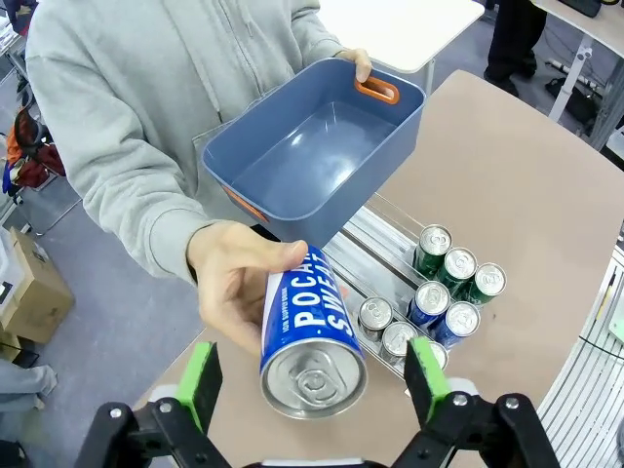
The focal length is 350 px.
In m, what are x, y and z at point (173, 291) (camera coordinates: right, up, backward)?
(-0.716, -0.280, -1.686)

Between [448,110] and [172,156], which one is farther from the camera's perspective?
[448,110]

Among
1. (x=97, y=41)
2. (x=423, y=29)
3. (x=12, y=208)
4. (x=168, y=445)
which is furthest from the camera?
(x=12, y=208)

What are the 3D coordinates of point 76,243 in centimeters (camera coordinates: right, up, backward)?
(-153.2, -4.4, -191.5)

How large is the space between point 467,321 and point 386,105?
34.2 centimetres

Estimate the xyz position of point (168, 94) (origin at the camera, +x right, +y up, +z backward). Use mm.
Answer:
(-198, 195, -426)

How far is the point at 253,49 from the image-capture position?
47.9 cm

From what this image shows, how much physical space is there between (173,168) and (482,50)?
2634 millimetres

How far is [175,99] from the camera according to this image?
43.8 cm

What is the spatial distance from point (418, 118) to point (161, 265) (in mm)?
356

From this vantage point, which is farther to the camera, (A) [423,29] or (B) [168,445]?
(A) [423,29]

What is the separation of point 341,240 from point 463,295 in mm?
260

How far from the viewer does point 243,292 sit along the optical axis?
271mm

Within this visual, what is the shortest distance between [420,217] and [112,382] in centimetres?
169.2

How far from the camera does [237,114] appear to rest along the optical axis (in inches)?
20.10

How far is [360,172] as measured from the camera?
39.2 centimetres

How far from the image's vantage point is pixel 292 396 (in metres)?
0.175

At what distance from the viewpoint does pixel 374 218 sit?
699 millimetres

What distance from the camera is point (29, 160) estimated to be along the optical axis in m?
1.676

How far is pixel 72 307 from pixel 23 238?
56.6 centimetres

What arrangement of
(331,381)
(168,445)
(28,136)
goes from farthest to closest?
(28,136)
(331,381)
(168,445)

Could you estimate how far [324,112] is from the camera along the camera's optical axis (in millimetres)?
560

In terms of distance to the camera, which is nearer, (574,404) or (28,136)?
(574,404)
